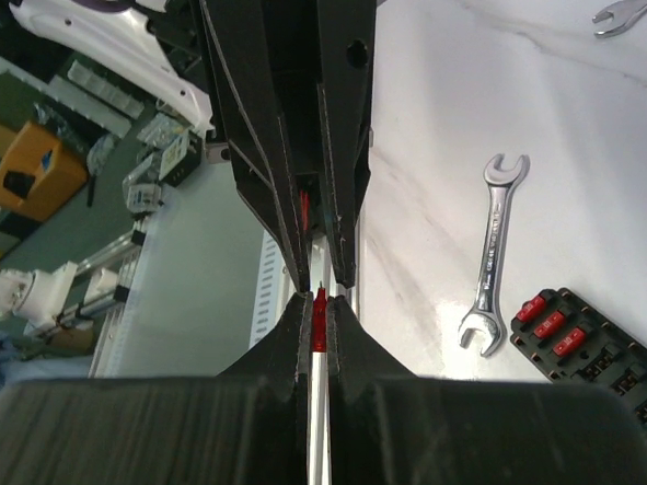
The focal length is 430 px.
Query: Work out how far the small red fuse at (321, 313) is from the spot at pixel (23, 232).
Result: around 646.4 centimeters
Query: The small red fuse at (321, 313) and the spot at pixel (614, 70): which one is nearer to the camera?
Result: the small red fuse at (321, 313)
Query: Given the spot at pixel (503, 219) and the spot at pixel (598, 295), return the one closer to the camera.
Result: the spot at pixel (598, 295)
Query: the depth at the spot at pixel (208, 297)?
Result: around 61.7 centimeters
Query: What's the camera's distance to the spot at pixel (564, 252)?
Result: around 30.5 centimeters
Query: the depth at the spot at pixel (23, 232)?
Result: around 537.8 centimeters
